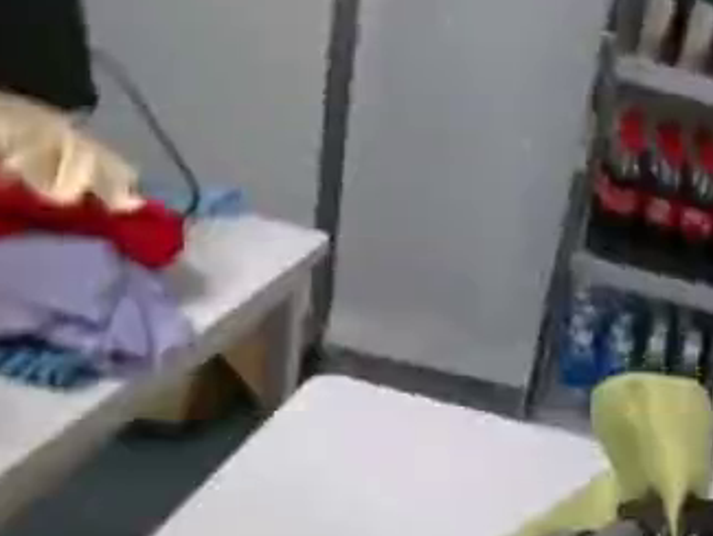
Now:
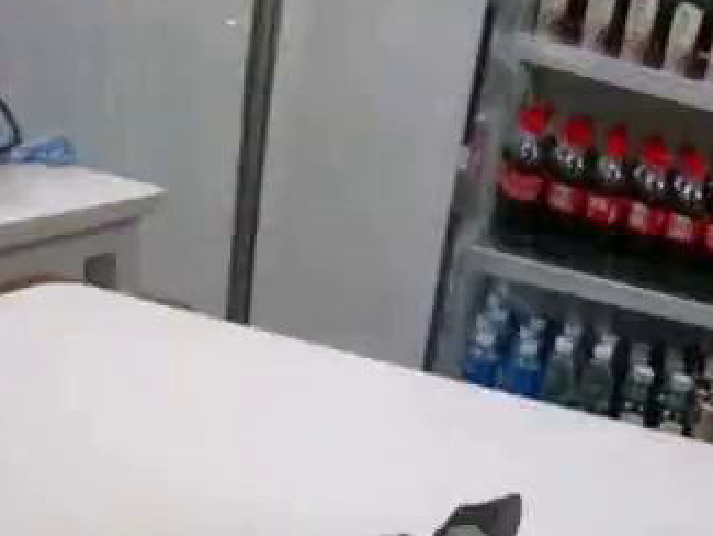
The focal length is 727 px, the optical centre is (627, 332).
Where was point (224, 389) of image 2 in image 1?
[490, 483]
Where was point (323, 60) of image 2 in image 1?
[404, 51]
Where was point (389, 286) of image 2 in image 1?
[468, 269]
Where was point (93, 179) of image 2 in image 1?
[272, 231]
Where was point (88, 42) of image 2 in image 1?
[177, 36]
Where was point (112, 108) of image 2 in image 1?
[201, 99]
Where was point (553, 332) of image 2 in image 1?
[645, 331]
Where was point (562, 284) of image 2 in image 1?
[658, 290]
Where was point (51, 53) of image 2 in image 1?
[142, 47]
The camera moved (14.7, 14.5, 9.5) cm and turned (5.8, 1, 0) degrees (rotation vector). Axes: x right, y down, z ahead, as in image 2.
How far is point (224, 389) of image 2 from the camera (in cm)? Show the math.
In image 1: (490, 483)
Lens distortion: small
With the camera's turn undone = (490, 483) rotated by (-5.8, -1, 0) degrees = (473, 562)
Disparity in x = 473 − 224 = 249 px
Pixels from centre = 473 − 627 = -154 px
Depth = (focal length × move right − pixels from centre × move ahead) ÷ disparity = (727 × 14.7 − (-154) × 9.5) ÷ 249 = (10686.9 − (-1463)) ÷ 249 = 12149.9 ÷ 249 = 48.8 cm
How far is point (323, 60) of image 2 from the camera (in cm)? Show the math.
In image 1: (404, 51)
Lens distortion: small
With the camera's turn undone = (404, 51) rotated by (-5.8, -1, 0) degrees = (398, 131)
Disparity in x = 398 − 323 = 75 px
Pixels from centre = 398 − 627 = -229 px
Depth = (focal length × move right − pixels from centre × move ahead) ÷ disparity = (727 × 14.7 − (-229) × 9.5) ÷ 75 = (10686.9 − (-2175.5)) ÷ 75 = 12862.4 ÷ 75 = 171.5 cm
